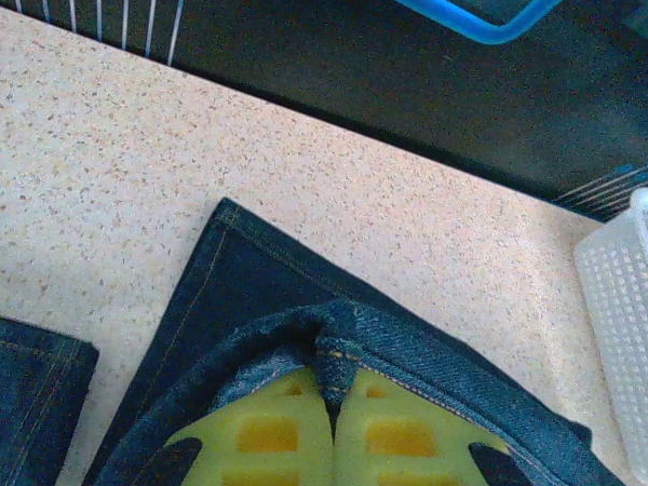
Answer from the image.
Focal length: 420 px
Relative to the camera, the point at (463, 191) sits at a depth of 48.0cm.
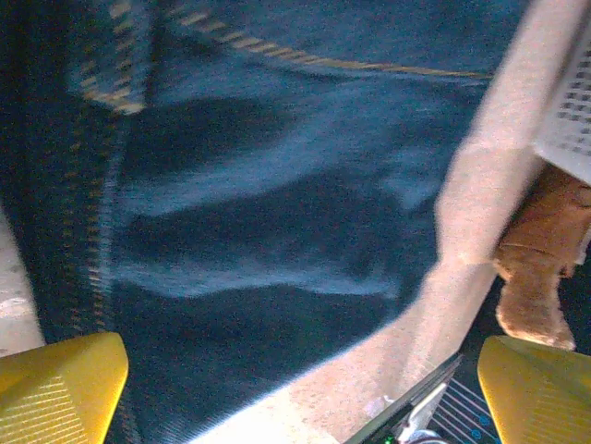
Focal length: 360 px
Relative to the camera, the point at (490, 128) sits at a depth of 32.4cm.
